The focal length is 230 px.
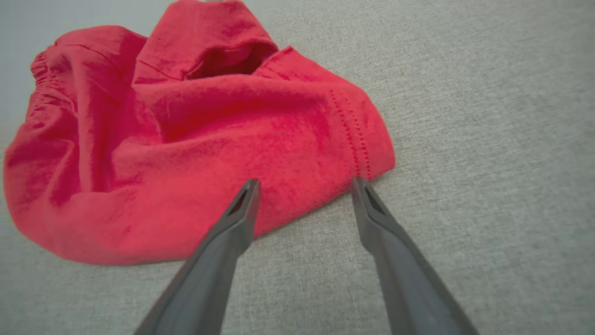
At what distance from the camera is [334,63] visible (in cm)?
17.1

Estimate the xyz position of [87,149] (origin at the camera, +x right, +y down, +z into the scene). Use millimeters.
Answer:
(-140, -12, 148)

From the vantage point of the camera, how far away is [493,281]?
0.084 metres

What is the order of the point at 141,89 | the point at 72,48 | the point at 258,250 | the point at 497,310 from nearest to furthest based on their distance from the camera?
the point at 497,310, the point at 258,250, the point at 141,89, the point at 72,48

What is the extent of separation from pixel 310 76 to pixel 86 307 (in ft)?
0.596

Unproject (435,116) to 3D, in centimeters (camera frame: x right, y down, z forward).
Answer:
(7.6, -2.8, 12.5)

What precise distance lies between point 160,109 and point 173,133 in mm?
17

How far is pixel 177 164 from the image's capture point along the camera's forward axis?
0.446ft

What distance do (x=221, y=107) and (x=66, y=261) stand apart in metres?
0.145

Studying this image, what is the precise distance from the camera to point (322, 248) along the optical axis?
0.106m

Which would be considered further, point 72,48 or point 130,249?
point 72,48

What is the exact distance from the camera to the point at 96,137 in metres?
0.153

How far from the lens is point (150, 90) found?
0.439ft

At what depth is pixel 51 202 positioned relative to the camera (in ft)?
0.444

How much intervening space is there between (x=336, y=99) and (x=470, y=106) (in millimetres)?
77

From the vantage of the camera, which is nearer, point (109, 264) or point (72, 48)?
point (109, 264)

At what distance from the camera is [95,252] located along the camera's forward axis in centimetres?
12.3

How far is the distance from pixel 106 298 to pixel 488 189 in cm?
20.3

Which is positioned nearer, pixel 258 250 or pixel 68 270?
pixel 258 250

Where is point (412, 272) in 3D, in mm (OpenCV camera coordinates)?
(32, 29, 63)

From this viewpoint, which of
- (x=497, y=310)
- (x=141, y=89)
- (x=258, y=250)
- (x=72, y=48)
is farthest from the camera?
(x=72, y=48)

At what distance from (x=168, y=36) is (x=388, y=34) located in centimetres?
15.8

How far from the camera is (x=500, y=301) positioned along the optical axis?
0.081m
